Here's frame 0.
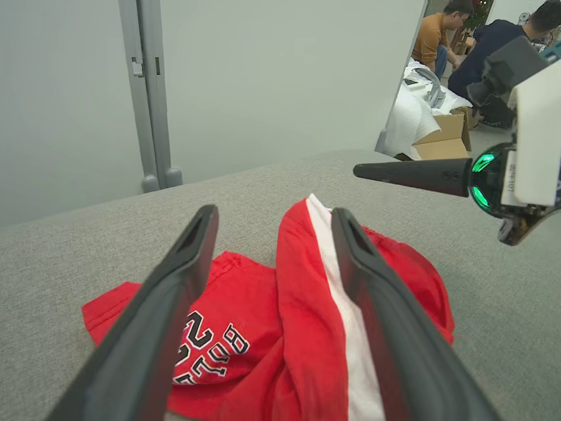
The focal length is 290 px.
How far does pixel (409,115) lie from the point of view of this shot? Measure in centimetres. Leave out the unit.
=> 110.0
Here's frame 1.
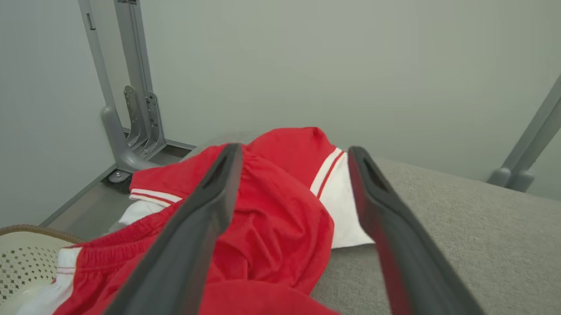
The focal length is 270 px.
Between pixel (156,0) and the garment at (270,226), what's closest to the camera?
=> garment at (270,226)
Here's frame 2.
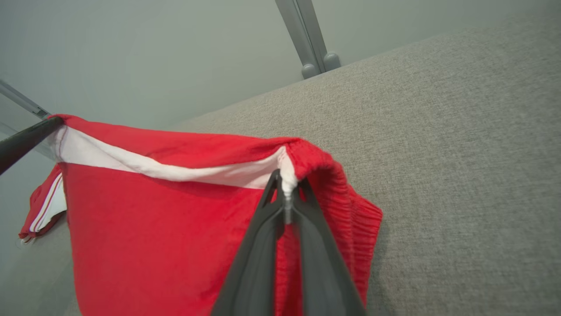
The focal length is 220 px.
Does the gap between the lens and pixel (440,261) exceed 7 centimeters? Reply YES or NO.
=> YES.
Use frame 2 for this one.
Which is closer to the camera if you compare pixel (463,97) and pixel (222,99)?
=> pixel (463,97)
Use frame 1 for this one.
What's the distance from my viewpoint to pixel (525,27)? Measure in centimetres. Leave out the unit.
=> 45.1
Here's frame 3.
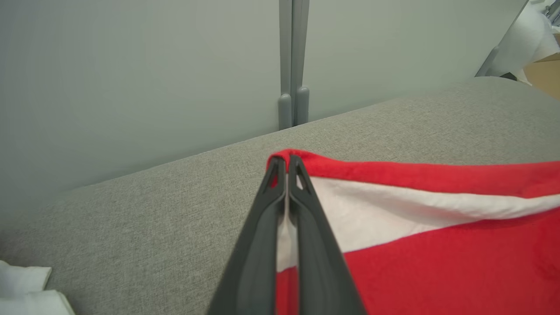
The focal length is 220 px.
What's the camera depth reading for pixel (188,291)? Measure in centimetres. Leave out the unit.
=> 14.4
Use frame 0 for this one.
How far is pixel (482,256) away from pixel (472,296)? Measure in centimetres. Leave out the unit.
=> 7.8
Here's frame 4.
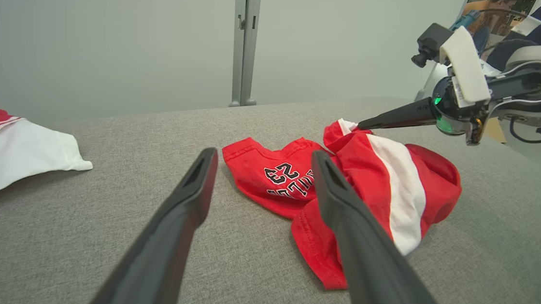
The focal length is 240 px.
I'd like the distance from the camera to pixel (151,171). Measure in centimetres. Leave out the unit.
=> 26.2
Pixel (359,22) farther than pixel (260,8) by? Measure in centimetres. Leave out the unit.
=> 16.6
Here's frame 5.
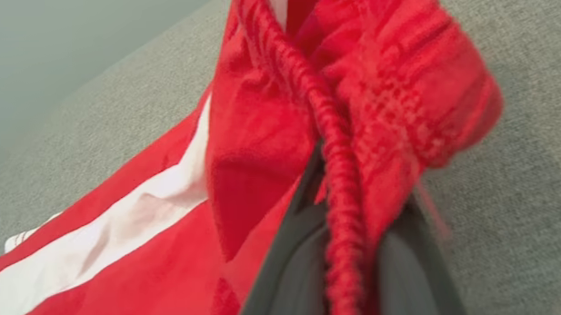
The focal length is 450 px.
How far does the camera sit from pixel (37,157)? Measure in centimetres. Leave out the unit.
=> 36.5
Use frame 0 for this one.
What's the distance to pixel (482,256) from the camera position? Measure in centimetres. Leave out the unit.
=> 33.8
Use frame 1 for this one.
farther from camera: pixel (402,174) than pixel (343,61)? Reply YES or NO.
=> NO.
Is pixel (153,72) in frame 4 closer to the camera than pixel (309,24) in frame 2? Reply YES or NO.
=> NO.
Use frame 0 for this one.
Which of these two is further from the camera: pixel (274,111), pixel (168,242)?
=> pixel (274,111)
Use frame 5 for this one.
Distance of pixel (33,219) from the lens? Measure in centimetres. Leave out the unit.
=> 31.0
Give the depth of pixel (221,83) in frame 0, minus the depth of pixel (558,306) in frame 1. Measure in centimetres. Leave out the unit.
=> 46.3
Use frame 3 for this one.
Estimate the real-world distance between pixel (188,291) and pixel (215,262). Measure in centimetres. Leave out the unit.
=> 2.5
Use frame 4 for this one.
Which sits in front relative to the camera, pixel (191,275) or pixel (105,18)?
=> pixel (191,275)
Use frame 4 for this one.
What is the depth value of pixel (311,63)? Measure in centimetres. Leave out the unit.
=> 84.9
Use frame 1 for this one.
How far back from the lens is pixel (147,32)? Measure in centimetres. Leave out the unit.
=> 67.1
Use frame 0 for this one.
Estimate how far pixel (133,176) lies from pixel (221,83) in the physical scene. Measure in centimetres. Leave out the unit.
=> 31.6
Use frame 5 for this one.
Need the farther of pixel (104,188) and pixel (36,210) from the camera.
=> pixel (36,210)
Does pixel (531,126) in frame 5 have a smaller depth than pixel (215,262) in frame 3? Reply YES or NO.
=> YES.
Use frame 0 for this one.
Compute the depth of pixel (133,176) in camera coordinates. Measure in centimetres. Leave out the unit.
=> 65.0
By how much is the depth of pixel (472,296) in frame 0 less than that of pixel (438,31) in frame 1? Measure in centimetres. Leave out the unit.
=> 19.4
